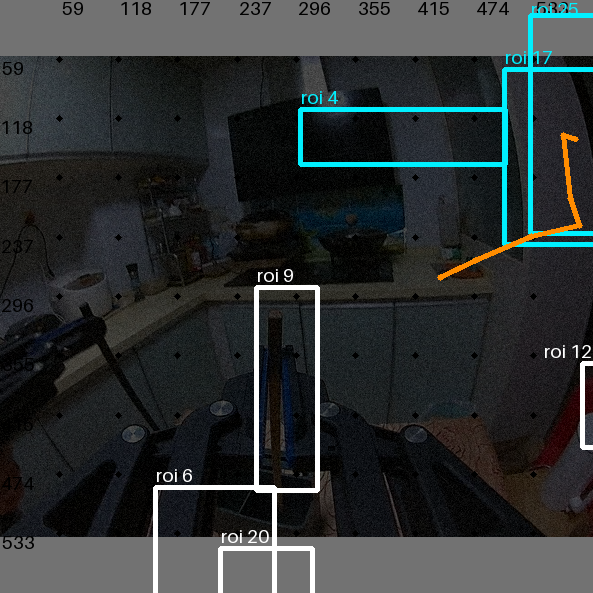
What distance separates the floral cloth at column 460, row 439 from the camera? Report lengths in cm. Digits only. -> 41.1
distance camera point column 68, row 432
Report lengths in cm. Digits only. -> 52.3
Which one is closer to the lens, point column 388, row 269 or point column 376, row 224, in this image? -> point column 388, row 269
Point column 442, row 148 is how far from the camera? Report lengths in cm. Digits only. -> 118.7
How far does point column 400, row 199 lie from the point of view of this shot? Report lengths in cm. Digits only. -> 134.8
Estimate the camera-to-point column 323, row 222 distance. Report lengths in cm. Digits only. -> 150.0
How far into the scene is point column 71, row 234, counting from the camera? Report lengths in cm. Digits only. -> 107.1
